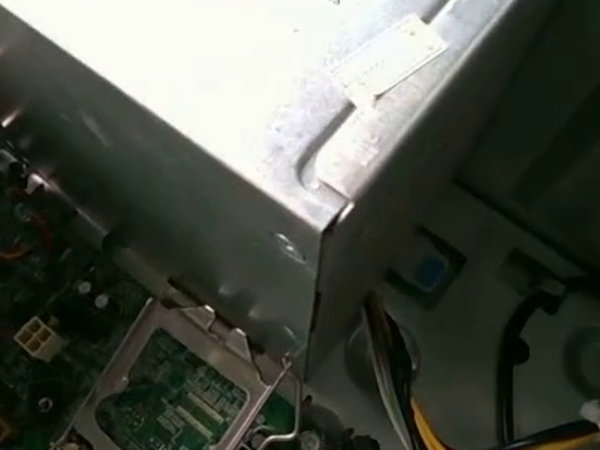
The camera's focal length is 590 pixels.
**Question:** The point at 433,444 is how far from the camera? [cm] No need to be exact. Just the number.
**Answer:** 16

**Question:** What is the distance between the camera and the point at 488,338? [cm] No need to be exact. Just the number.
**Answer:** 21

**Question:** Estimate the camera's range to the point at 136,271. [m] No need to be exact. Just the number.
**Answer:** 0.22

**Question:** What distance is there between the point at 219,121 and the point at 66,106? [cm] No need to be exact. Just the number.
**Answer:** 5

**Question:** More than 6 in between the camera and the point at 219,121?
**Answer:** No.

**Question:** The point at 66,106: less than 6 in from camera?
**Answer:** Yes.

